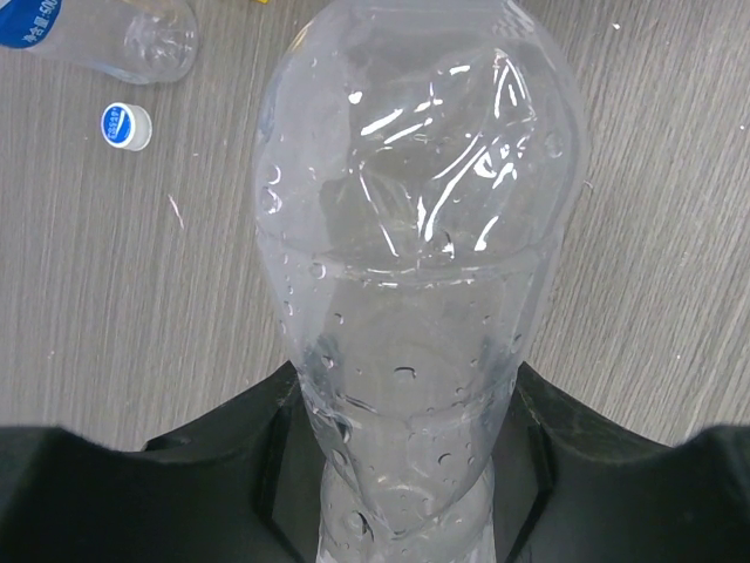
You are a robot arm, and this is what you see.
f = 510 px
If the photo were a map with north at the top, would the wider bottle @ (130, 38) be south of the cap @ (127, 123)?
no

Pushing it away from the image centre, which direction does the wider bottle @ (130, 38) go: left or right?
left

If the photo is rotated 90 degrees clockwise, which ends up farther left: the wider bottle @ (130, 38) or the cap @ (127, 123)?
the cap

